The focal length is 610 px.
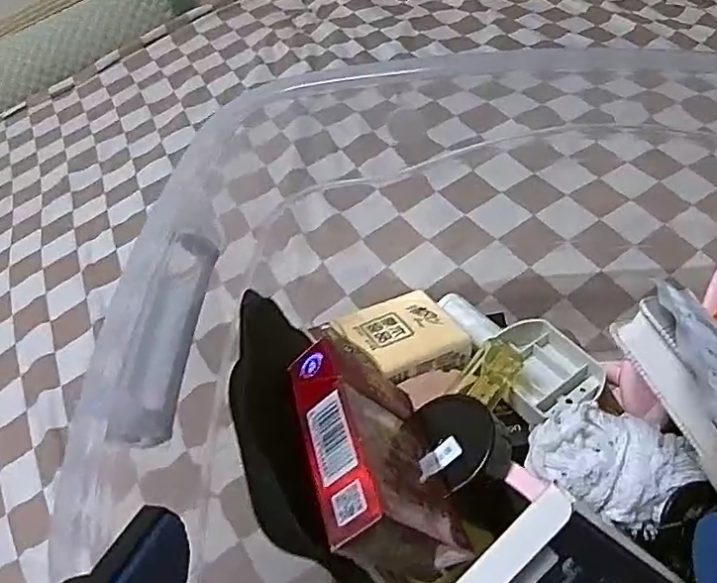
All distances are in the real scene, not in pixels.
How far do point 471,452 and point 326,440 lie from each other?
0.219 feet

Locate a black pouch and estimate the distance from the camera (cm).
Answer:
(262, 410), 22.2 cm

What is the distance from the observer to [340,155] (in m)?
0.291

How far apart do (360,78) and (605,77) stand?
11.5 centimetres

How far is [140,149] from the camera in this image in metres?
0.648

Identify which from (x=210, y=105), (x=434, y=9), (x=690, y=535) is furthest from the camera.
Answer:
(x=434, y=9)

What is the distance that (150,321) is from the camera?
19.7 centimetres

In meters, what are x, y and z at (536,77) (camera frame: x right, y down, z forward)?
(0.080, -0.101, 0.264)

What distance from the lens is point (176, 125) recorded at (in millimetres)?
666

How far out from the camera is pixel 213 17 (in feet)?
2.775

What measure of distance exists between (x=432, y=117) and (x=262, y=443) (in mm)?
168

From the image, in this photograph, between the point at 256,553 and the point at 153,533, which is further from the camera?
the point at 256,553

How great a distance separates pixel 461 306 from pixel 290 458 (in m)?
0.159

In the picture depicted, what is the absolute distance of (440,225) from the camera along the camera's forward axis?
481 millimetres

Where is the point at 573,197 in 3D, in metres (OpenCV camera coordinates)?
(0.176, -0.080, 0.477)

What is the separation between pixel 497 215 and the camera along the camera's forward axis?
477mm

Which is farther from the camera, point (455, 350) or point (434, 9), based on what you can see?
point (434, 9)

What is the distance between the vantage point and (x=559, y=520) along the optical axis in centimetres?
19.2
